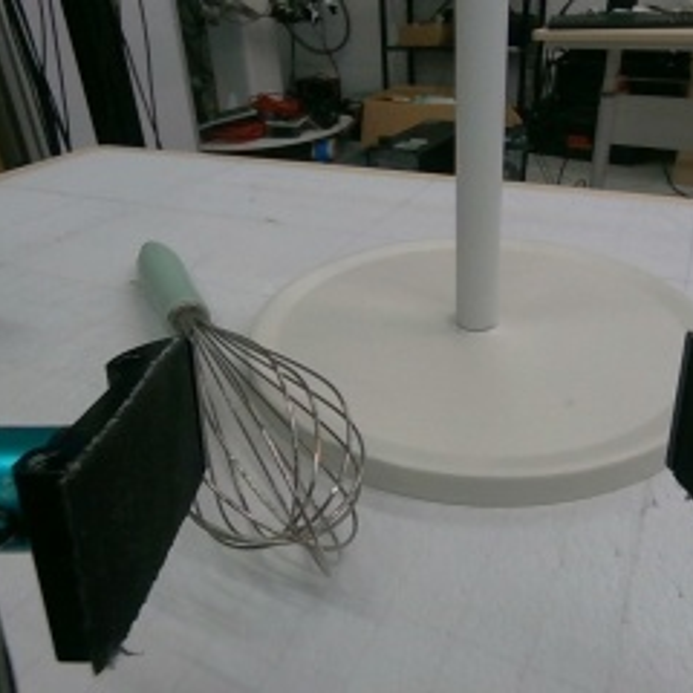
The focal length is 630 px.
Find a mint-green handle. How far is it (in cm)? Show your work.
Pixel: (174, 295)
Edge pixels: (147, 297), (188, 275)
Size in the image = sqrt((188 - 147)**2 + (297 - 275)**2) = 47 px
Physical size ~ 2.4 cm
Depth = focal length * physical size / size in the image = 630 * 2.4 / 47 = 32.2 cm
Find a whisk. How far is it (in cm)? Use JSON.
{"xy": [284, 443], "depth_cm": 23.8}
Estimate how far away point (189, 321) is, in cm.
29.0
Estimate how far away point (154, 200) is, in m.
0.520
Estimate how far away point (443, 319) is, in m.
0.294
